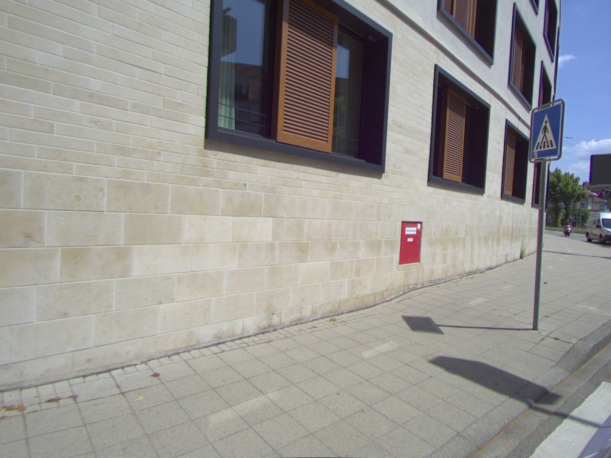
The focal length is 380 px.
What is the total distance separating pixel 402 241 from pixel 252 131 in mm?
3218

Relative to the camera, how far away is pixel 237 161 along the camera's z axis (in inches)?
158

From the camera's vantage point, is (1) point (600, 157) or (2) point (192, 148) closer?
(2) point (192, 148)

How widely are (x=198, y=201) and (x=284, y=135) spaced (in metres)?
1.45

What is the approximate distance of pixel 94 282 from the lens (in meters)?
3.12

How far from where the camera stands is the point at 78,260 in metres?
3.05

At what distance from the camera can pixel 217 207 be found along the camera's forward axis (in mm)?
3900

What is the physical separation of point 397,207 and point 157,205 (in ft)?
12.8

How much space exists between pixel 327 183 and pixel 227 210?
5.04 feet

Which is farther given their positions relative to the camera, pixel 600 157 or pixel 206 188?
pixel 600 157

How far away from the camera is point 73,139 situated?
118 inches

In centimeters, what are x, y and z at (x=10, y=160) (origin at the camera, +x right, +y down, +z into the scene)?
(-205, -46, 272)

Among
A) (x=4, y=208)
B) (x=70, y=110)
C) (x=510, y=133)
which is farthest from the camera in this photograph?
(x=510, y=133)

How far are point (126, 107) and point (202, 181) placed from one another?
91 centimetres

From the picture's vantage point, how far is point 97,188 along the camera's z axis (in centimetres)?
313

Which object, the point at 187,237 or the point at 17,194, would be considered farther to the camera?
the point at 187,237

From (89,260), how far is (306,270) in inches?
96.5

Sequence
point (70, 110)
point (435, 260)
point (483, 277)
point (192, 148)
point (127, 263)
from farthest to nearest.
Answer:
1. point (483, 277)
2. point (435, 260)
3. point (192, 148)
4. point (127, 263)
5. point (70, 110)

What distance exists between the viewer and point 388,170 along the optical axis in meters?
5.92

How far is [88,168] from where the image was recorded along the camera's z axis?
308 centimetres

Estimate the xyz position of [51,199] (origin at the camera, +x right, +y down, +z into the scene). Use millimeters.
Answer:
(-1898, -213, 2915)

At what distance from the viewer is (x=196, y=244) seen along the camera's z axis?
377 cm

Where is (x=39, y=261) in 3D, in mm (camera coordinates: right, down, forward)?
(-1958, 231, 2880)
